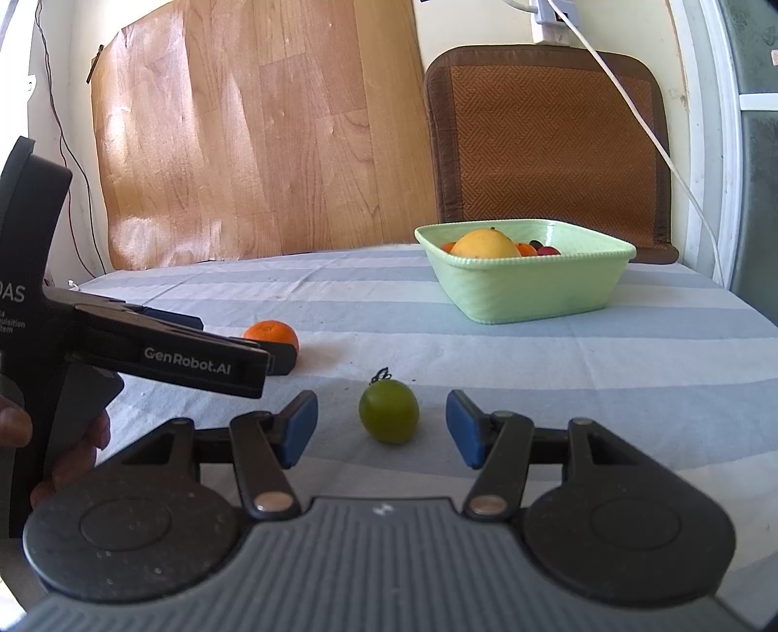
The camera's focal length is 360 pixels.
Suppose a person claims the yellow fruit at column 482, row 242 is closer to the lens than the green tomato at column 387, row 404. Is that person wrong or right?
wrong
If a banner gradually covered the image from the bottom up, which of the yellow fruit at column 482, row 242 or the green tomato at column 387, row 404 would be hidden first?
the green tomato
